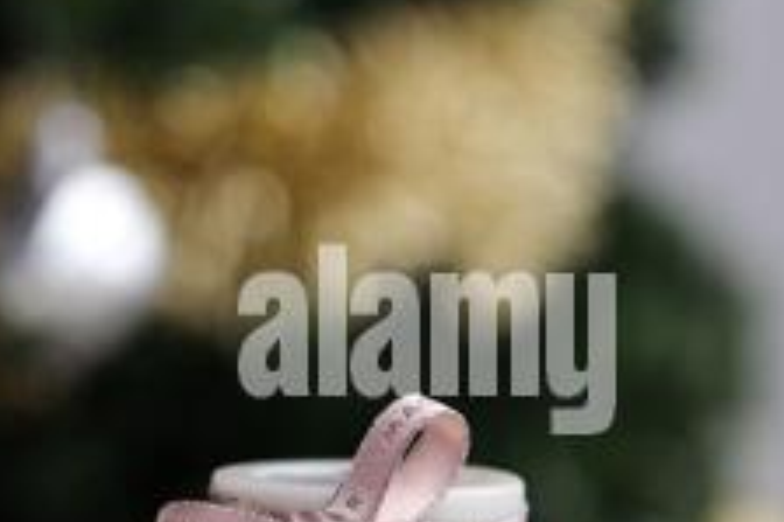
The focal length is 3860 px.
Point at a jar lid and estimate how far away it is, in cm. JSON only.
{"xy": [323, 481], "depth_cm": 60.7}
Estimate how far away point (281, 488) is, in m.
0.60
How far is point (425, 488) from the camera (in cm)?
59.4
